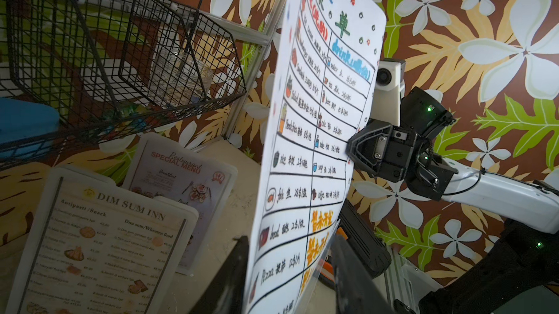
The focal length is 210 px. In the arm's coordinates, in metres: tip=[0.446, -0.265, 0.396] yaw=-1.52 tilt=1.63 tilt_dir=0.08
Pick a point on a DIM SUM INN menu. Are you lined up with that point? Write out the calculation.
DIM SUM INN menu: at (107, 241)
Going straight down, the gripper lands at: (278, 268)
Error right in the picture ≈ -0.147 m
Error up in the picture ≈ 0.118 m
Picture right, in the arm's axes = (cos(yaw), sin(yaw)) = (cos(-1.52), sin(-1.52)) = (0.051, -0.999)
Picture up, in the arm's axes = (-sin(yaw), cos(yaw)) = (0.999, 0.051)
Move = error right * picture right + error up * picture up = -0.147 * (0.051, -0.999) + 0.118 * (0.999, 0.051) = (0.110, 0.153) m
Goal = tip + move = (0.446, -0.265) + (0.110, 0.153) = (0.556, -0.112) m
Length of the move = sqrt(0.110^2 + 0.153^2) = 0.188 m
Lined up (within 0.02 m)? 0.188 >= 0.02, so no
